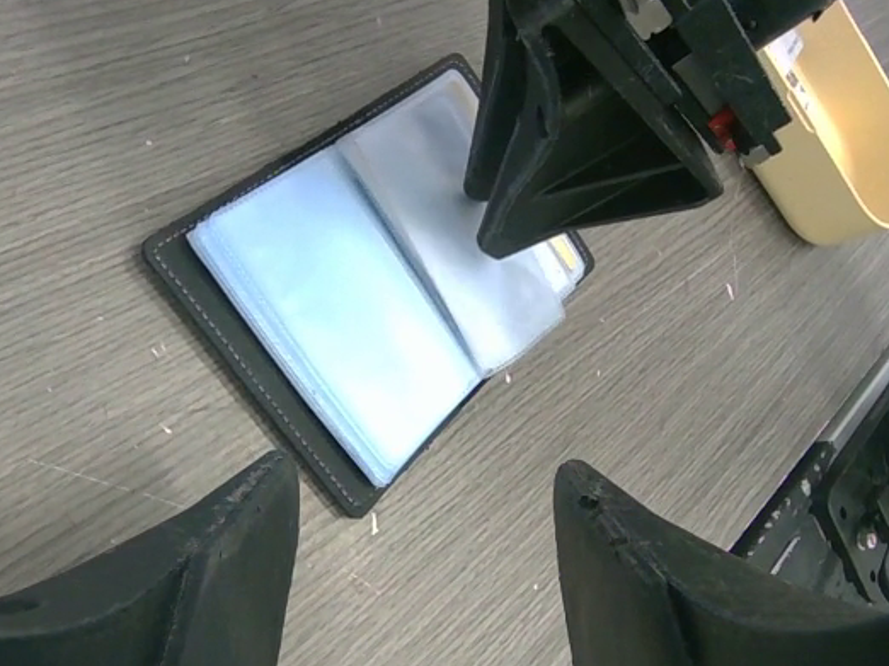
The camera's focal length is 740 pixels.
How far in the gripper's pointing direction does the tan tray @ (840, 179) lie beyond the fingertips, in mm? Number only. 233
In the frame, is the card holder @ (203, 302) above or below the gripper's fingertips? above
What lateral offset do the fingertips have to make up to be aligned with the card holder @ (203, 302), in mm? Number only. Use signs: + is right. -64
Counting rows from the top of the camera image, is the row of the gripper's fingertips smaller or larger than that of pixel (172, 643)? smaller
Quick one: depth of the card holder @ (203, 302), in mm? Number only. 210
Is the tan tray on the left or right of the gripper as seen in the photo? right
